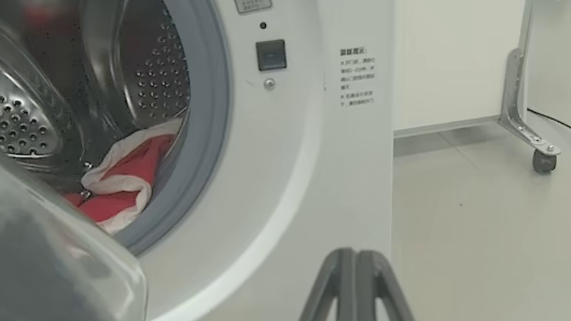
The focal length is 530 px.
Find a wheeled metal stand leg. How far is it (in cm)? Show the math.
Position in the image: (513, 121)
Edge pixels: (506, 74), (543, 173)
Size in pixels = √((543 − 506)² + (173 − 74)²) = 106 px
Actual size ≈ 23.0 cm
Depth = focal length × actual size / size in pixels = 530 × 23.0 / 106 = 115.0 cm
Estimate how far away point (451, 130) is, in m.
1.265
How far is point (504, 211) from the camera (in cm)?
97.1
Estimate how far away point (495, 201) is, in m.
1.003
